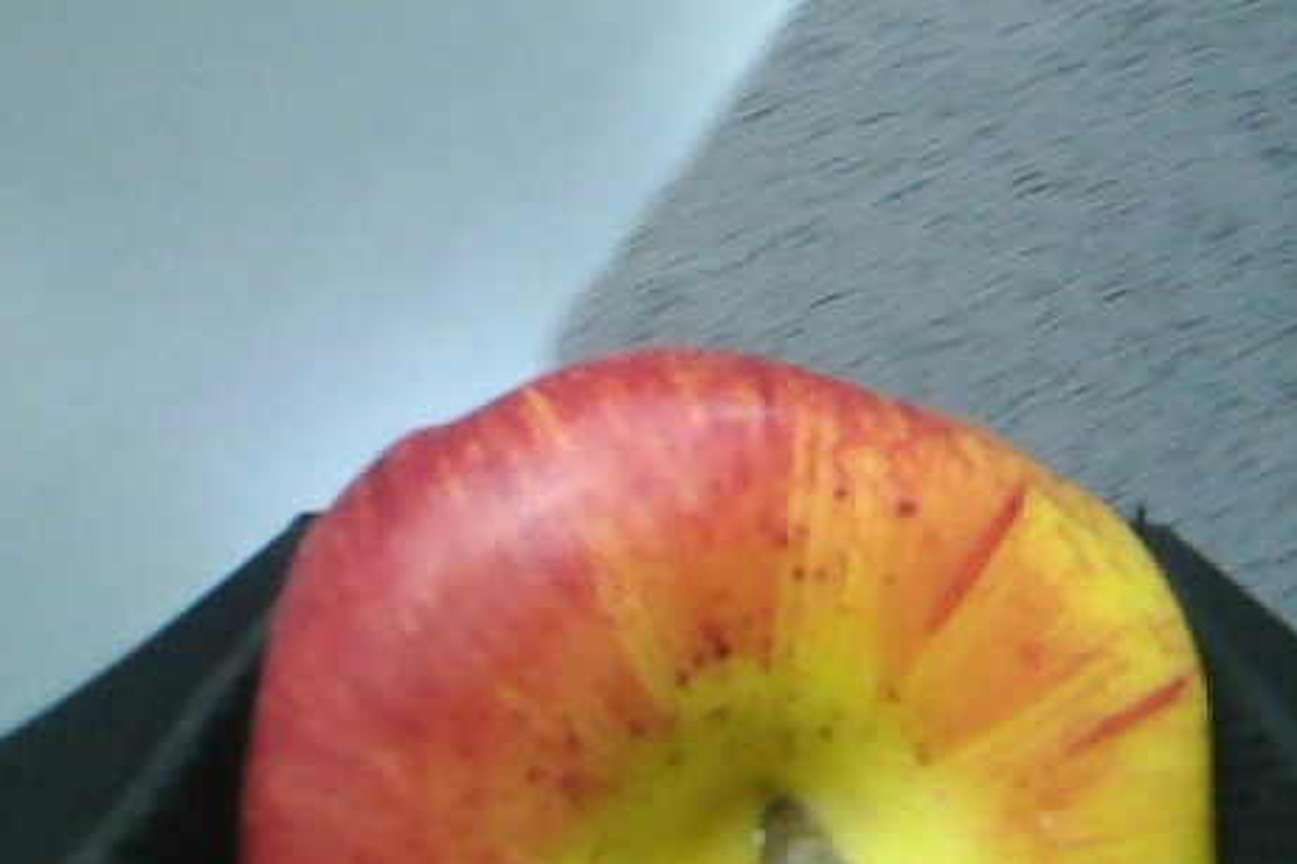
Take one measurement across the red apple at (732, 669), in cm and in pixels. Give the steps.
Physical span ≈ 6.0 cm
Edges: (265, 669), (1199, 669)
Span in the image = 1199 - 265 = 934 px
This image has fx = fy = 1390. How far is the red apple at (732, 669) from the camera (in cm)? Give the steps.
Distance = focal length × physical span / span in the image = 1390 × 6.0 / 934 = 8.9 cm
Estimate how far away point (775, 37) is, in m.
0.31
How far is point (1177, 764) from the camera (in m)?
0.09
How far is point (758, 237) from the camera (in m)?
0.29
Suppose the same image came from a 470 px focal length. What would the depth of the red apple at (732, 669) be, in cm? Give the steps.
Distance = focal length × physical span / span in the image = 470 × 6.0 / 934 = 3.0 cm
